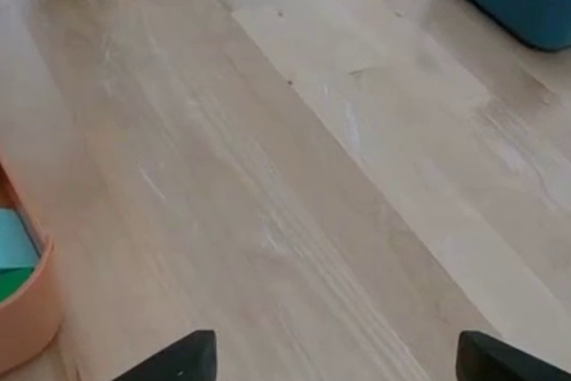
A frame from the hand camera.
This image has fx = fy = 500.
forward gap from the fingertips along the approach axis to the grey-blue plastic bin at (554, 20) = 33cm
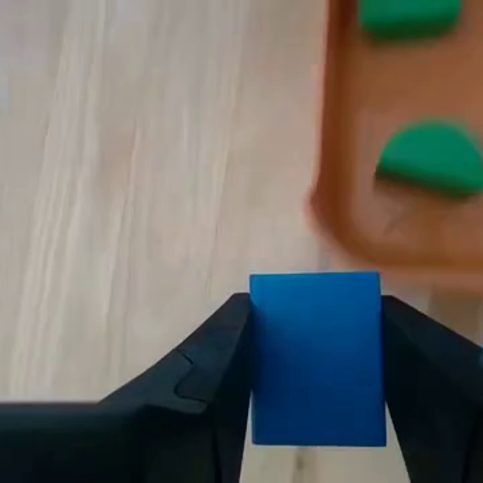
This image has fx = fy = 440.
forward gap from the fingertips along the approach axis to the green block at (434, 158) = 6cm
